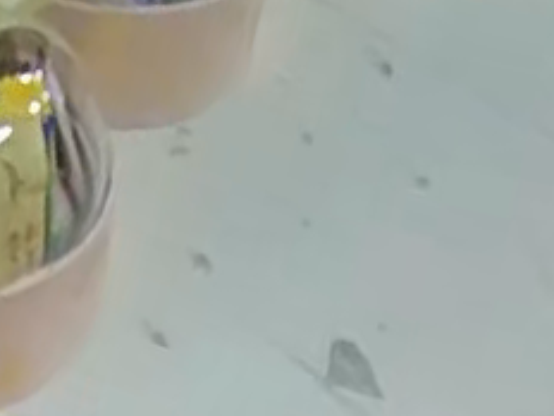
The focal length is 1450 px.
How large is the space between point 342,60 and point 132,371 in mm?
130

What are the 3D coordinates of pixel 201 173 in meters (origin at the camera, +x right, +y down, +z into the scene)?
(-0.020, -0.009, 0.389)

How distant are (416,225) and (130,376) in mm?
95

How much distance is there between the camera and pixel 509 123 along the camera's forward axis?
0.423 metres

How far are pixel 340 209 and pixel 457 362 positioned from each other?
0.173 feet

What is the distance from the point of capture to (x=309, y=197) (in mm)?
389

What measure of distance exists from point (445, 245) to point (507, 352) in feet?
0.115

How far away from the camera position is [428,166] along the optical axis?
40.5 centimetres

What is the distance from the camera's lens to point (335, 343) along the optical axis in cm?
35.8

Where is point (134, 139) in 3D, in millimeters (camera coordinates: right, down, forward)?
(-39, -19, 394)

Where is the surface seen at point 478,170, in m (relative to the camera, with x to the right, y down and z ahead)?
(0.055, -0.010, 0.407)

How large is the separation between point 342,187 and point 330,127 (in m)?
0.021

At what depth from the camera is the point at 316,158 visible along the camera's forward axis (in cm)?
39.9

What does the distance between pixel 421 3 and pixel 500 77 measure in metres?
0.035

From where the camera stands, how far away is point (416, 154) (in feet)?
1.334

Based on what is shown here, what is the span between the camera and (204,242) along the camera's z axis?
1.218 feet

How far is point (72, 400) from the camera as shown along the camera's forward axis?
33.0 cm

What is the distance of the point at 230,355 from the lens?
35.1 cm
